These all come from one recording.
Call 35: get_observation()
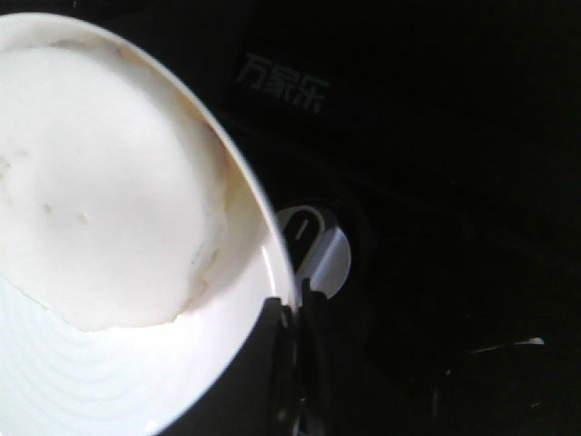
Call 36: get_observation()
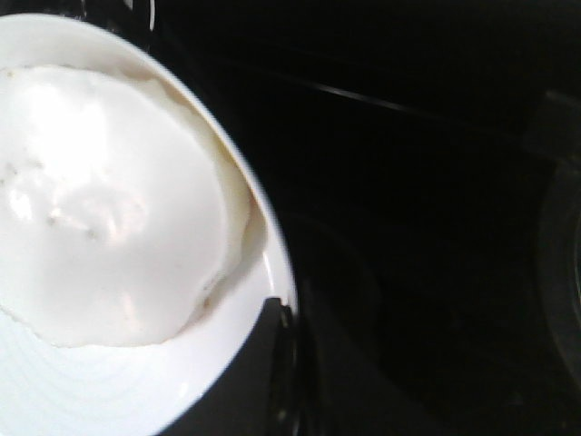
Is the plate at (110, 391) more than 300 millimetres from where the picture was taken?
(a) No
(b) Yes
a
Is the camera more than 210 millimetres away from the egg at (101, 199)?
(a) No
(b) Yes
a
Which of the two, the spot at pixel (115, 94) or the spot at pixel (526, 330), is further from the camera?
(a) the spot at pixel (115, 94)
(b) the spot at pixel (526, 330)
b
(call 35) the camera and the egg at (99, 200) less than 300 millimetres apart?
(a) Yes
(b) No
a
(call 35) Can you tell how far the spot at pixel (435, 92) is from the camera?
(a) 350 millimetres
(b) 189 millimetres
b
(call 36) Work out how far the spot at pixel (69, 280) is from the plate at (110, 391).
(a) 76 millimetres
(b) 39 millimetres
b
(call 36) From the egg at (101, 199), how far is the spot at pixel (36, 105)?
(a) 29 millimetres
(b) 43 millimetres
a
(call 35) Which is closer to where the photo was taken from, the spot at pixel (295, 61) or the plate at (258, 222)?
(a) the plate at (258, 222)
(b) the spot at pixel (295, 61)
a
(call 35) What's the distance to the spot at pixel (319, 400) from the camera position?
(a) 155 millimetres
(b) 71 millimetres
b
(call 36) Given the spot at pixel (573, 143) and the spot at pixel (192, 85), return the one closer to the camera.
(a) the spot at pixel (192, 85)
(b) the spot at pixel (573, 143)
b
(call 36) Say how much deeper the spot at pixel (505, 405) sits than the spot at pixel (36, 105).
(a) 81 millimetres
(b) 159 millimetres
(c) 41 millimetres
a
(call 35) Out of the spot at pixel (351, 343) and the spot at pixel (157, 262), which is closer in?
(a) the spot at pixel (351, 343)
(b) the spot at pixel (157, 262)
a
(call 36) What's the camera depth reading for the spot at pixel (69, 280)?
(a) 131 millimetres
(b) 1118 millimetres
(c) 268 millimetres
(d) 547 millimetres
a
